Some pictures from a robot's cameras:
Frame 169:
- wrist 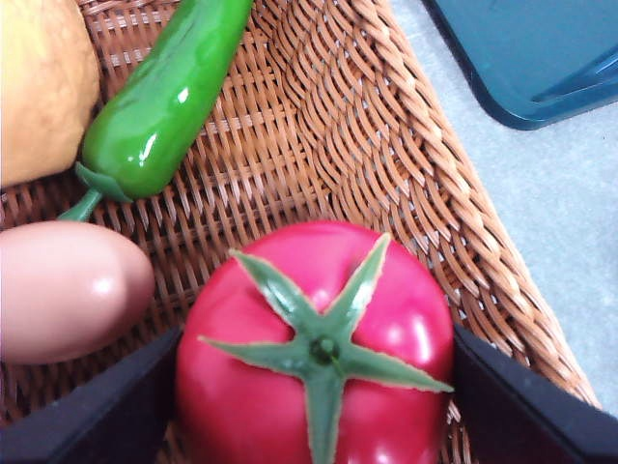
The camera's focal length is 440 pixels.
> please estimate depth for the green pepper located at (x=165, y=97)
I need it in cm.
16.2 cm
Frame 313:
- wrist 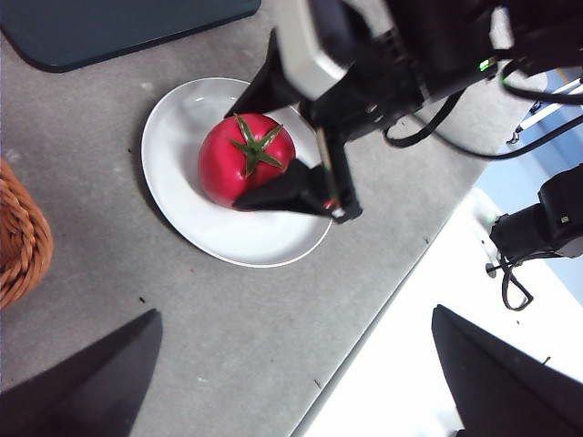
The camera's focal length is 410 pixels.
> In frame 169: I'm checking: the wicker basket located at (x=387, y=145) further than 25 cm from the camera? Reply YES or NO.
NO
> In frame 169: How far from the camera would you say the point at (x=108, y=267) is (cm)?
13.6 cm
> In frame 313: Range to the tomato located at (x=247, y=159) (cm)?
32.4 cm
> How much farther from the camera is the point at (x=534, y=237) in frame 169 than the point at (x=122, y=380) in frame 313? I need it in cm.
11.4 cm
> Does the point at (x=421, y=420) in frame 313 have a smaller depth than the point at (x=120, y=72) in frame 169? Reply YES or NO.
NO
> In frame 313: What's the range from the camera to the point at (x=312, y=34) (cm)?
20.0 cm
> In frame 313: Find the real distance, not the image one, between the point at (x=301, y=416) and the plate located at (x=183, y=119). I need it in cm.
27.2 cm
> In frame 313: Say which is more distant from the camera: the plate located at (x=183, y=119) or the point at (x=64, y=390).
The plate located at (x=183, y=119)
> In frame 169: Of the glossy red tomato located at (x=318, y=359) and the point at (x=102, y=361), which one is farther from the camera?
The point at (x=102, y=361)
